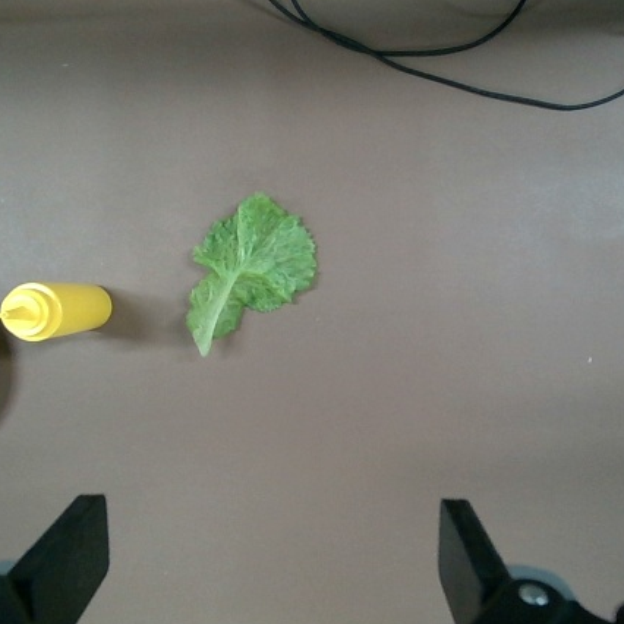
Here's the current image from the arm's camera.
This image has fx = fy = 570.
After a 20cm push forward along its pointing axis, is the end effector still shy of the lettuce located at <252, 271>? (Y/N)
Y
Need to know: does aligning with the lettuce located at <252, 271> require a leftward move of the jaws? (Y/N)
Y
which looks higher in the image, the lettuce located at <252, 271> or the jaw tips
the lettuce located at <252, 271>
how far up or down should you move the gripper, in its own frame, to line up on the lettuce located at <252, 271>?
4.5cm up
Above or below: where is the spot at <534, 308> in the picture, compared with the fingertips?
above
